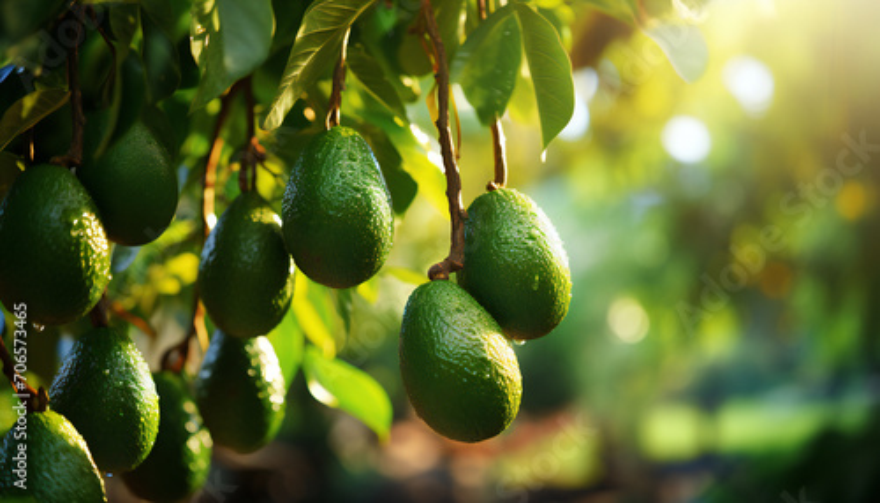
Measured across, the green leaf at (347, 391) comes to 0.038 m.
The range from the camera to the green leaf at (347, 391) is 0.969 m.
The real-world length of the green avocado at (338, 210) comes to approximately 0.094 m.
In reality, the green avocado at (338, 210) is 0.063 m wide.
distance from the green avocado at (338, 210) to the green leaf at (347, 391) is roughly 0.332 m
